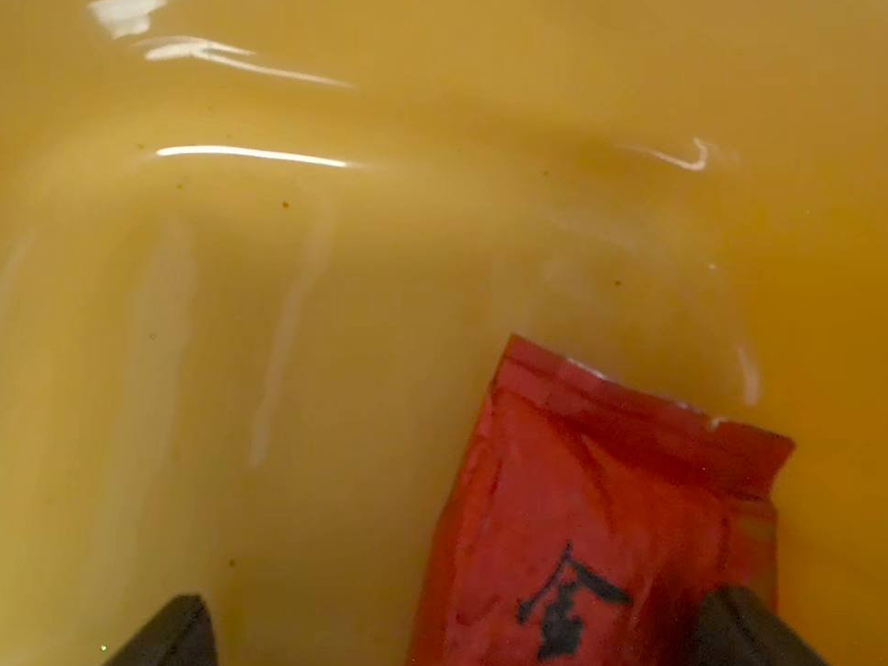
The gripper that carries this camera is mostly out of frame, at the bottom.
How far is the red pouch seen at (607, 512) laterally from where the fingertips are?
1) left by 23mm
2) right by 23mm
Answer: 2) right by 23mm
How much higher or lower than the tool line is the red pouch seen at (607, 512), as seen by the wrist camera? In mm, please.
Answer: up by 16mm
remaining fingertip advance to the red pouch seen at (607, 512)? In mm, please.
Answer: 6mm
